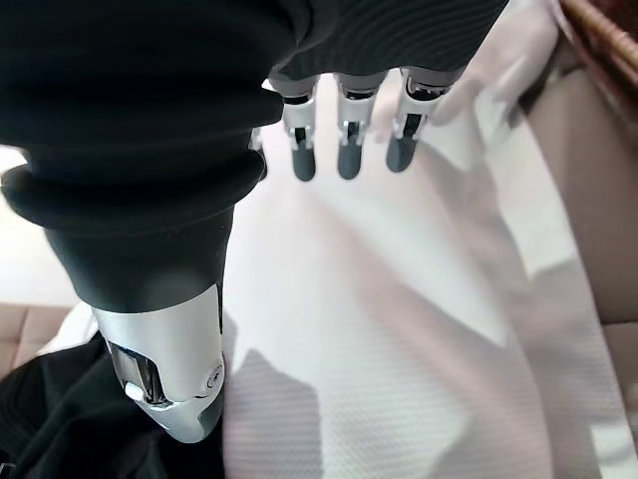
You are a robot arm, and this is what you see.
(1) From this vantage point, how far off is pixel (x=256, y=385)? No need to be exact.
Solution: Looks like 19 cm.
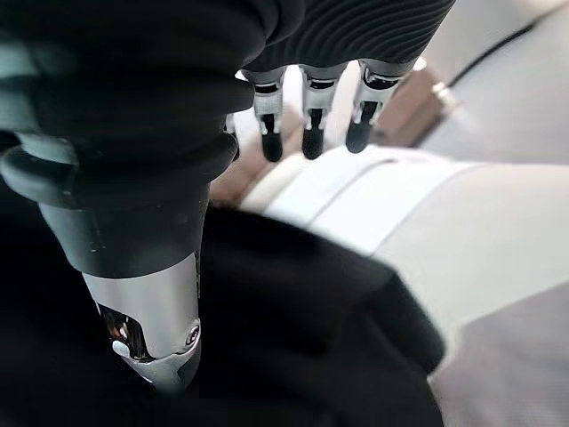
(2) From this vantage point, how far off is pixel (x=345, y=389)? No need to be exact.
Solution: Looks like 14 cm.
